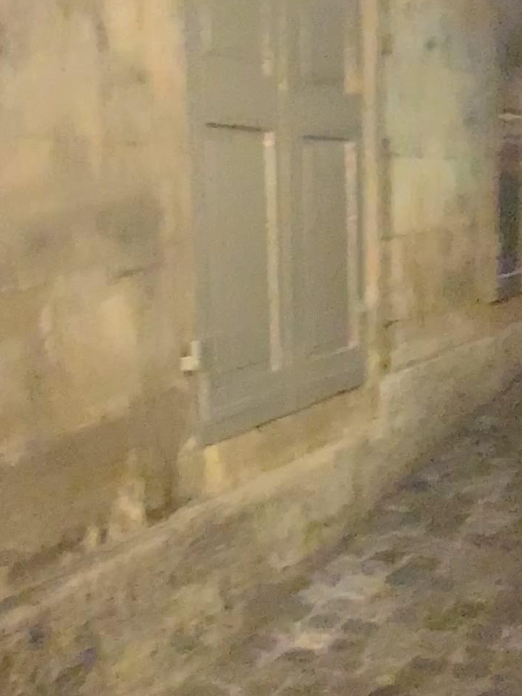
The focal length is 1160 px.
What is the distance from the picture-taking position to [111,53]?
8.09 feet

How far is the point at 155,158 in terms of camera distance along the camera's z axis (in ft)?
8.64

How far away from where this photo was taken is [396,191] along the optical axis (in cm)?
410

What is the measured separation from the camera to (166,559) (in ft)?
8.88

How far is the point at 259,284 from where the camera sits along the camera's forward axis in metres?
3.14

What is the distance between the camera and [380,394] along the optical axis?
13.1 ft

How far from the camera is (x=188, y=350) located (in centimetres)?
279

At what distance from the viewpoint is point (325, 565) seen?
3464 millimetres

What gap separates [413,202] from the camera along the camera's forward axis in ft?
14.0

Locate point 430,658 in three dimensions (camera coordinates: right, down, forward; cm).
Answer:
(42, 78, 288)

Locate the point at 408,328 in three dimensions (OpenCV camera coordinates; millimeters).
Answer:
(538, -68, 4267)

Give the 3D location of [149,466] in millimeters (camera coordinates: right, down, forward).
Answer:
(-254, 271, 2648)
